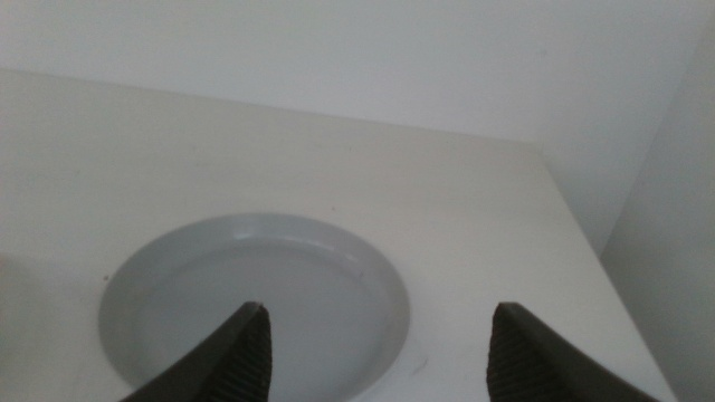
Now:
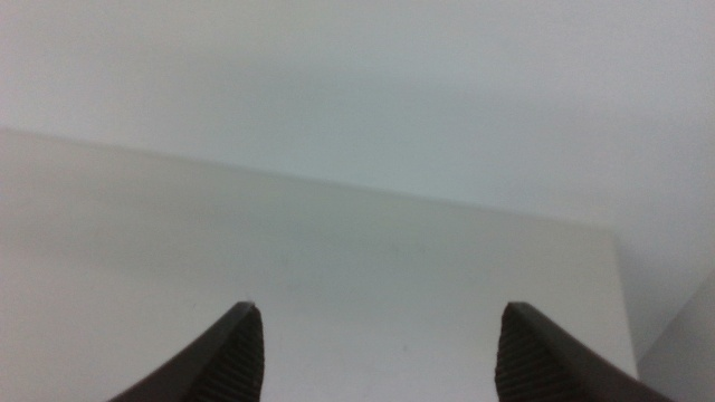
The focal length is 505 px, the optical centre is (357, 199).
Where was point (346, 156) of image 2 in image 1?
[261, 59]
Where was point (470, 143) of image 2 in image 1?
[389, 36]
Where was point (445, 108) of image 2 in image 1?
out of view
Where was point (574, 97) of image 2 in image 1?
out of view
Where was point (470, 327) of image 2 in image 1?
[397, 192]
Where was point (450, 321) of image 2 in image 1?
[375, 187]
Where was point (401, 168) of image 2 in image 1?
[319, 71]
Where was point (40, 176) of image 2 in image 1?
out of view
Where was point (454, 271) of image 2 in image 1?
[377, 156]
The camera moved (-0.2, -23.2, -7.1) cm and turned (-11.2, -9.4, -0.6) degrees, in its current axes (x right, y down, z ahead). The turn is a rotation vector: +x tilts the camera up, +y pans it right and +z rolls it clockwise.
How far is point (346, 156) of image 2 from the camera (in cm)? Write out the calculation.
In image 1: (261, 59)
Lens distortion: small
With the camera's turn undone = (261, 59) rotated by (11.2, 9.4, 0.6) degrees = (343, -52)
Disparity in y = -52 - 156 = -208 px
Pixels from centre = -52 - 199 = -251 px
Depth = (focal length * move down - pixels from centre * move ahead) / disparity = (505 * (-23.2) - (-251) * (-7.1)) / (-208) = (-11716 - 1782.1) / (-208) = -13498.1 / (-208) = 64.9 cm
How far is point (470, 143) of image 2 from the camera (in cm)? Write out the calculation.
In image 1: (389, 36)
Lens distortion: small
With the camera's turn undone = (389, 36) rotated by (11.2, 9.4, 0.6) degrees = (483, -87)
Disparity in y = -87 - 143 = -230 px
Pixels from centre = -87 - 199 = -286 px
Depth = (focal length * move down - pixels from centre * move ahead) / disparity = (505 * (-23.2) - (-286) * (-7.1)) / (-230) = (-11716 - 2030.6) / (-230) = -13746.6 / (-230) = 59.8 cm
